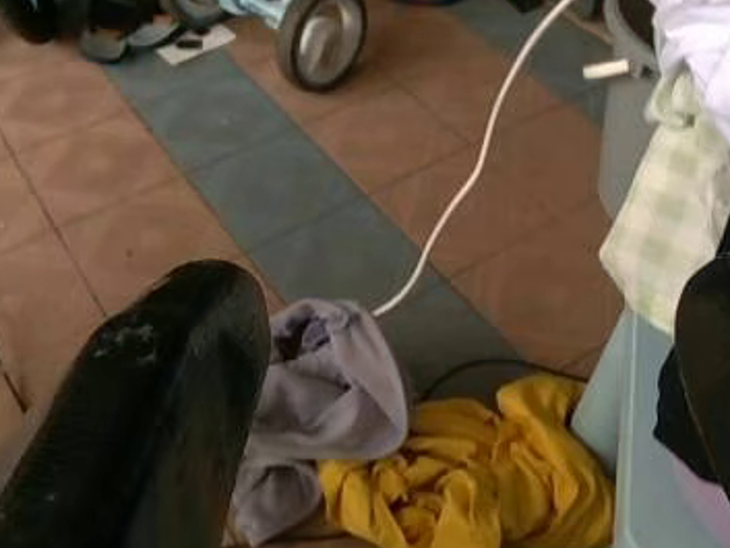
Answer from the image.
[INFO] the lavender cloth seen at (x=325, y=396)-the surface at (x=640, y=230) closer to camera: The surface at (x=640, y=230).
[INFO] the surface at (x=34, y=193) camera distance: 116.7 cm.
[INFO] the yellow cloth seen at (x=460, y=497) range from camera: 79.0 cm.
[INFO] the surface at (x=387, y=402) vs the surface at (x=573, y=317) nearer camera: The surface at (x=387, y=402).
[INFO] more distant of the surface at (x=81, y=73) / the surface at (x=158, y=193): The surface at (x=81, y=73).
[INFO] depth of the surface at (x=594, y=472): 82.5 cm.
[INFO] Distance (the yellow cloth seen at (x=460, y=497), the lavender cloth seen at (x=325, y=396)): 17.5 cm.
